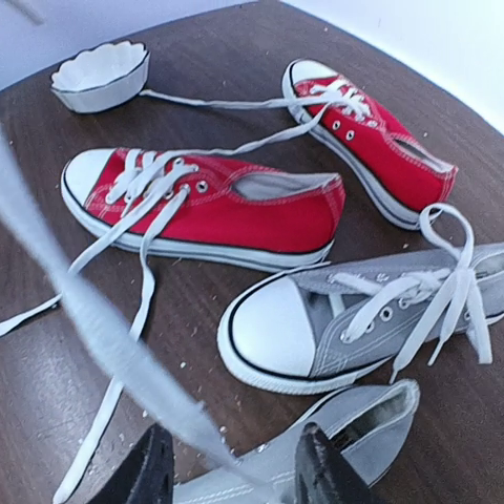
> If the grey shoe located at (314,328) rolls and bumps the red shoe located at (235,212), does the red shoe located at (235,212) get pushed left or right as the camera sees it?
left
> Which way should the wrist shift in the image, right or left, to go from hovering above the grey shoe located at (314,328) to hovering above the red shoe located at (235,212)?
left
